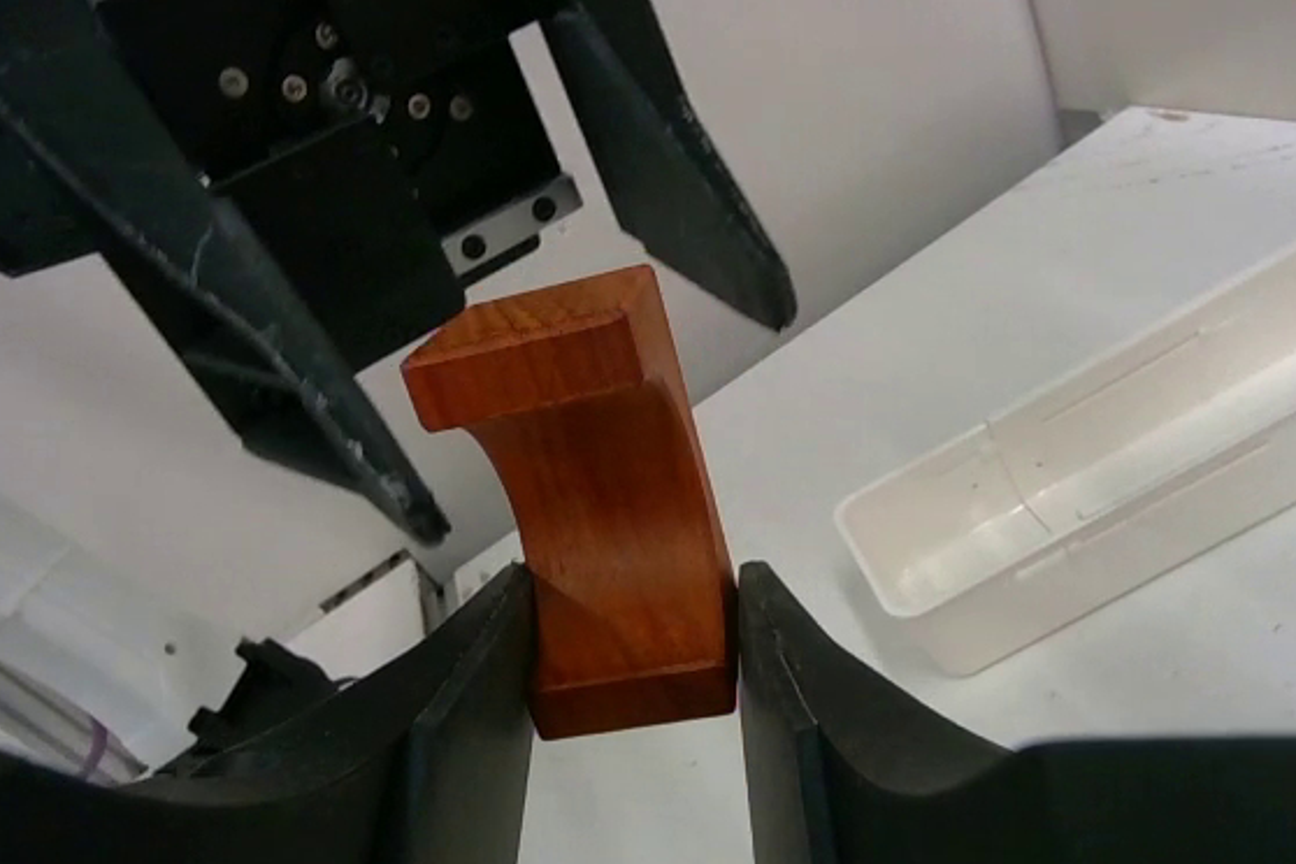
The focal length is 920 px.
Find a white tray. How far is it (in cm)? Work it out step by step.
Pixel: (976, 537)
Endpoints: (1107, 356), (1213, 544)
Size in pixels = √((1213 - 1107)² + (544 - 356)²) = 216 px
Physical size ≈ 10.6 cm
Depth = focal length × physical size / size in pixels = 920 × 10.6 / 216 = 45.1 cm
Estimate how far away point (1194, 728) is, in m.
0.361
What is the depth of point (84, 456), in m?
0.709
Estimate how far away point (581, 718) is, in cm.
13.3
